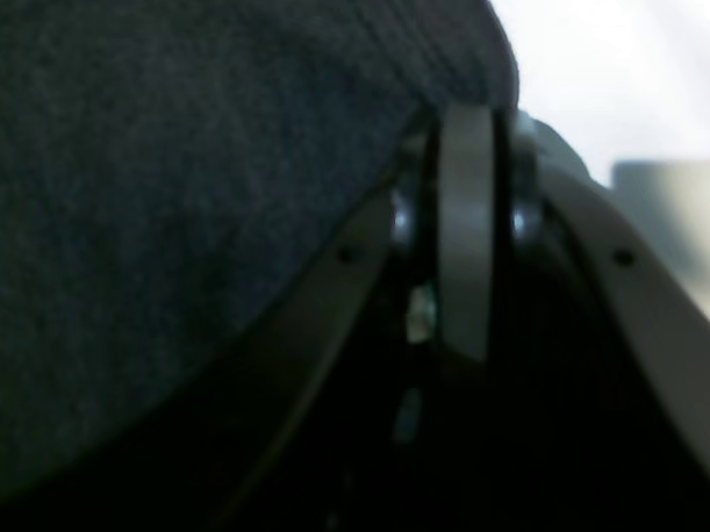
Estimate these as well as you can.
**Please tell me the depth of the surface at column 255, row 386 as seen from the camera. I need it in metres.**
0.068

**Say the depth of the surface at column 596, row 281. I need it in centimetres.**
7.6

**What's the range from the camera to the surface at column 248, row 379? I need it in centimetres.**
6.9

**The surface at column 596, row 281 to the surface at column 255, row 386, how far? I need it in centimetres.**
4.1

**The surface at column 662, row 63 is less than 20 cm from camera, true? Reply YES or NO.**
YES

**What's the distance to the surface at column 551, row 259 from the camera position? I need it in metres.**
0.087

